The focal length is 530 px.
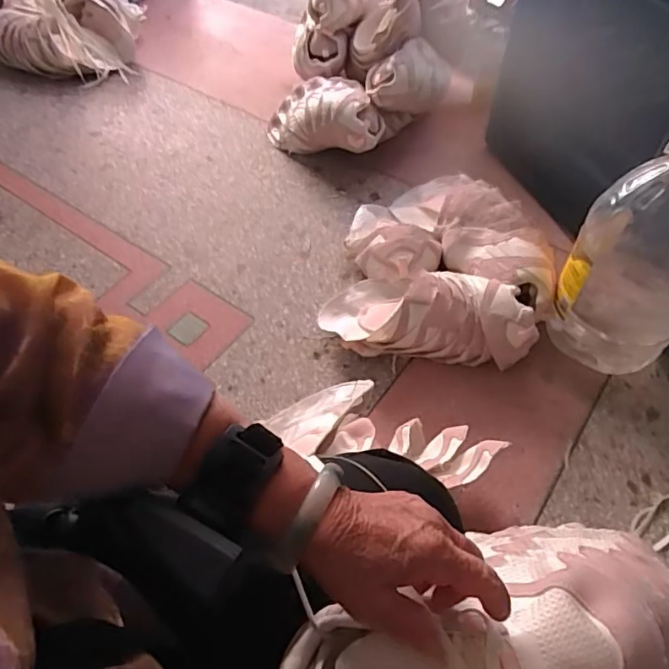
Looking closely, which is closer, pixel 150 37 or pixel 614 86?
pixel 614 86

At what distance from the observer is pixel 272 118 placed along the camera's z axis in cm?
138.5

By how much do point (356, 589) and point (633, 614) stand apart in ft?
0.581

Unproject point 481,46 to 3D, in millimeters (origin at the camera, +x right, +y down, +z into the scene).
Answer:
(423, -826, 1528)

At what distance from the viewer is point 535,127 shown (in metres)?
1.279

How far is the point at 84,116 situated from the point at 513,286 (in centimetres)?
129.7

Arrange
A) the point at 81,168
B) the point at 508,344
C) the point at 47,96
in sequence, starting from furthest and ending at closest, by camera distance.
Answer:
1. the point at 47,96
2. the point at 81,168
3. the point at 508,344

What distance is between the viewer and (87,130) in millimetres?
1422

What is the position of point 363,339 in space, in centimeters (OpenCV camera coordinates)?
(5.0, 0.8, 92.0)

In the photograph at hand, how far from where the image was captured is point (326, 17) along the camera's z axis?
1296 millimetres

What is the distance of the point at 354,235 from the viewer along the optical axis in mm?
1112

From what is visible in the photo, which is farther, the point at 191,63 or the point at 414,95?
the point at 191,63

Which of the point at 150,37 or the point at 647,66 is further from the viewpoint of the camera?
the point at 150,37

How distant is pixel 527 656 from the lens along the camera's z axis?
1.026ft

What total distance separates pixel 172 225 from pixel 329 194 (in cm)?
36.7

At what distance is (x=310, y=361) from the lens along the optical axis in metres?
0.991

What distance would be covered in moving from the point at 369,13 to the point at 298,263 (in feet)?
2.229

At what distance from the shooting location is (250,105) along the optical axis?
1.503m

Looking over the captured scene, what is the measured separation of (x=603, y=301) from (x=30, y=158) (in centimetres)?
139.1

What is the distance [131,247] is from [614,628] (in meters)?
1.147

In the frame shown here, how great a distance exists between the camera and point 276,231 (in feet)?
3.894

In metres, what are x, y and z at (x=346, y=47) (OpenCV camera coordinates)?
(0.031, -0.728, 1.352)

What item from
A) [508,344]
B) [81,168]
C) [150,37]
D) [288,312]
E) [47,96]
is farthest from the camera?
[150,37]
